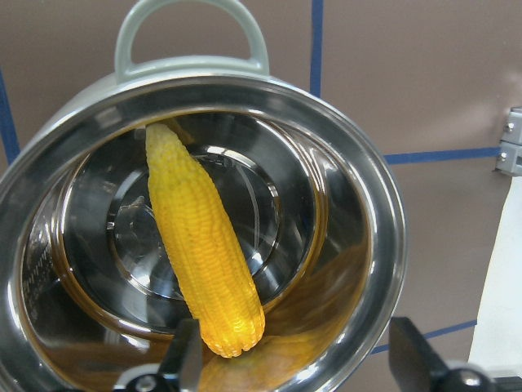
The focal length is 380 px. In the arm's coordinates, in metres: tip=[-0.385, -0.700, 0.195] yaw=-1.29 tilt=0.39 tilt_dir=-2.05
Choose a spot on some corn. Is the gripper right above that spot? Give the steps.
Corn: at (196, 232)
Going straight down, the gripper lands at: (234, 224)
Offset right in the picture ~ -0.028 m
Offset up in the picture ~ 0.005 m (measured in the arm's xy plane; from this camera angle, the point appears below the landing spot)
Picture right, in the arm's axes = (cos(yaw), sin(yaw)) = (cos(-1.29), sin(-1.29)) = (0.277, -0.961)
Picture up, in the arm's axes = (-sin(yaw), cos(yaw)) = (0.961, 0.277)
Move = offset right * picture right + offset up * picture up = -0.028 * (0.277, -0.961) + 0.005 * (0.961, 0.277) = (-0.003, 0.028) m
Goal = tip + move = (-0.385, -0.700) + (-0.003, 0.028) = (-0.388, -0.672) m
Length of the move = sqrt((-0.003)**2 + 0.028**2) = 0.028 m
Lined up (within 0.02 m)? 0.028 >= 0.02, so no
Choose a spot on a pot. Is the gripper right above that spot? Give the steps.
Pot: at (93, 308)
Going straight down, the gripper lands at: (234, 224)
Offset right in the picture ~ -0.102 m
Offset up in the picture ~ -0.058 m
Picture right, in the arm's axes = (cos(yaw), sin(yaw)) = (cos(-1.29), sin(-1.29)) = (0.277, -0.961)
Picture up, in the arm's axes = (-sin(yaw), cos(yaw)) = (0.961, 0.277)
Move = offset right * picture right + offset up * picture up = -0.102 * (0.277, -0.961) + (-0.058) * (0.961, 0.277) = (-0.084, 0.082) m
Goal = tip + move = (-0.385, -0.700) + (-0.084, 0.082) = (-0.469, -0.618) m
Length of the move = sqrt((-0.084)**2 + 0.082**2) = 0.117 m
Lined up (within 0.02 m)? 0.117 >= 0.02, so no
